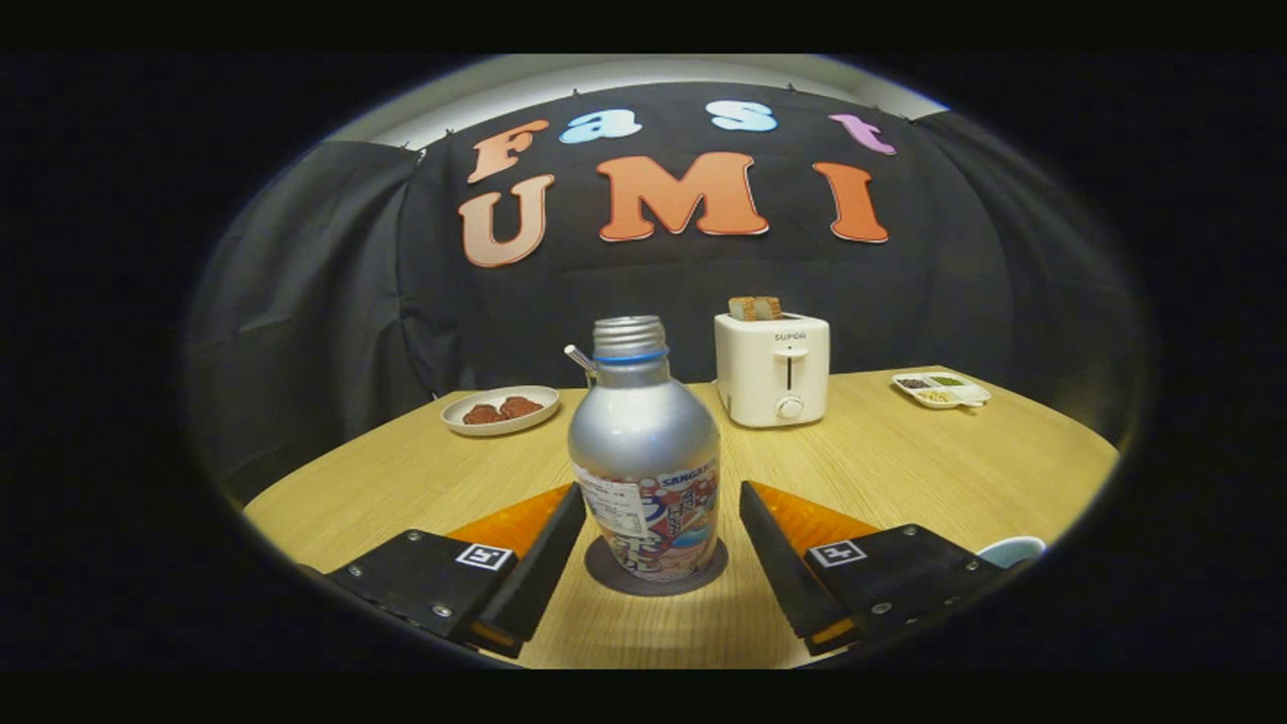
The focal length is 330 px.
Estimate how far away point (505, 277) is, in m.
0.85
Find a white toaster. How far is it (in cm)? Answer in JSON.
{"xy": [772, 367], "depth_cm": 38.4}
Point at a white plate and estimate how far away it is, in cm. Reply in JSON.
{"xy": [501, 409], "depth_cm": 53.8}
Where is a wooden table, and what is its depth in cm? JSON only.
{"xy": [905, 463], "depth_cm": 25.6}
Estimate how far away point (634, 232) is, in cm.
72.3
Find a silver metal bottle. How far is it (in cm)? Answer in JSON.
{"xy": [644, 442], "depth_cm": 12.8}
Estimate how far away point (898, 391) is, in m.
0.46
